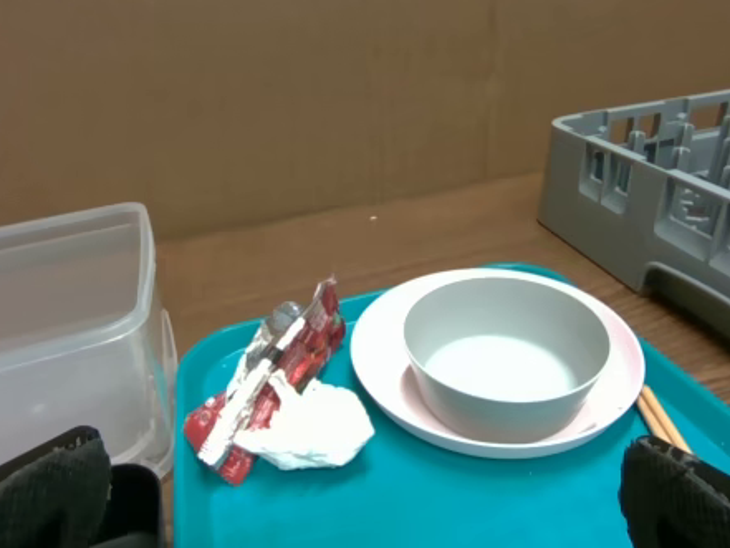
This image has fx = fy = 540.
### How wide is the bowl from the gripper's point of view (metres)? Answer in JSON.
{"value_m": 0.116}

